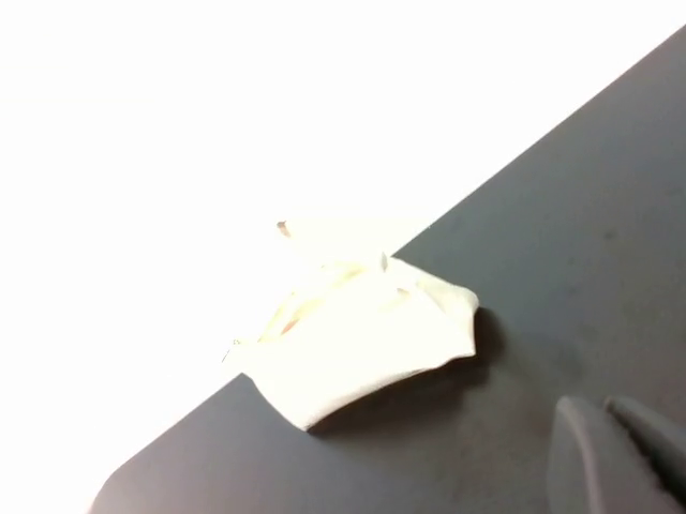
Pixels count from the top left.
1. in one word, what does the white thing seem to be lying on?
table
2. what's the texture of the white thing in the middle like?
crumpled, with folds
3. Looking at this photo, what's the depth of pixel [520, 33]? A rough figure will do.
About 56 centimeters.
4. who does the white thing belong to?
i can't tell who owns it from a photo.
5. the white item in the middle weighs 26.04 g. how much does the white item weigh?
it weighs 26.04 g.
